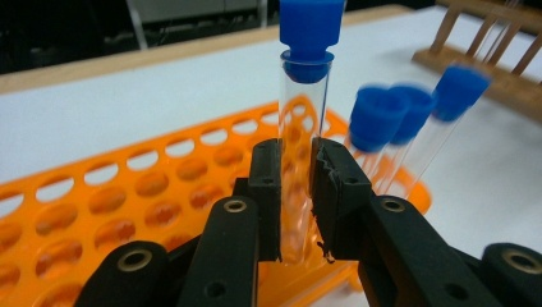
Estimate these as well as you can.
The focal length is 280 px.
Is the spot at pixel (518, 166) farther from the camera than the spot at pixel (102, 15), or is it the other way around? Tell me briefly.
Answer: The more distant is the spot at pixel (102, 15).
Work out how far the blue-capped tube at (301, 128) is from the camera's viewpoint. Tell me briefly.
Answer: Close to 7.4 centimetres.
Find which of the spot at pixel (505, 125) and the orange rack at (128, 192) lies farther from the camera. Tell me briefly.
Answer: The spot at pixel (505, 125).
